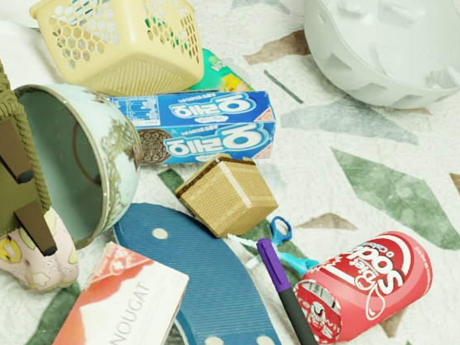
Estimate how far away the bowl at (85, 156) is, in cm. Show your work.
Endpoints: (26, 84), (80, 249)
Actual size ≈ 16.6 cm
Size in pixels = sqrt((80 - 26)^2 + (249 - 84)^2) = 174 px
Focal length ≈ 750 px
Distance from the camera = focal length * actual size / size in pixels = 750 * 16.6 / 174 = 71.6 cm
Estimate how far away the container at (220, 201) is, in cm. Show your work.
Endpoints: (194, 217), (255, 164)
Actual size ≈ 8.2 cm
Size in pixels = sqrt((255 - 194)^2 + (217 - 164)^2) = 81 px
Distance from the camera = focal length * actual size / size in pixels = 750 * 8.2 / 81 = 75.9 cm
